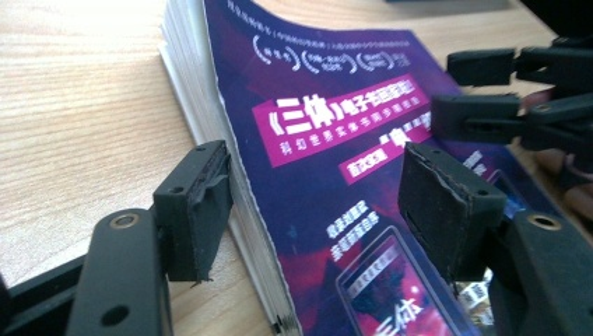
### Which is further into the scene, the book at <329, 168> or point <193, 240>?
The book at <329, 168>

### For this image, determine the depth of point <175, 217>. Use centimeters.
7.0 centimeters

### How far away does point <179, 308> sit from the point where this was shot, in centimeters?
9.5 centimeters

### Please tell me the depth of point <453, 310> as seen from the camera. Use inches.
4.6 inches

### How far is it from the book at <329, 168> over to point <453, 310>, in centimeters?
7.4 centimeters

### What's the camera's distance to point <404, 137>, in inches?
6.2 inches

